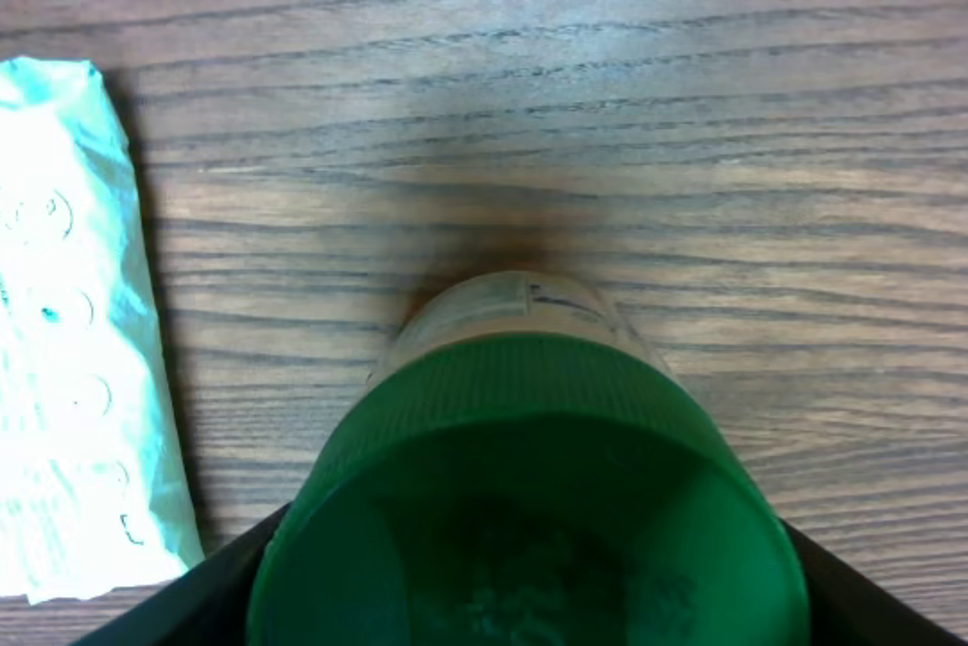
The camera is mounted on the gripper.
Question: fingers -> the green-lidded jar seen at (529, 510): lateral, vertical, depth? I need it in inches. Positive means left and down and forward.
Answer: 0, -1, -1

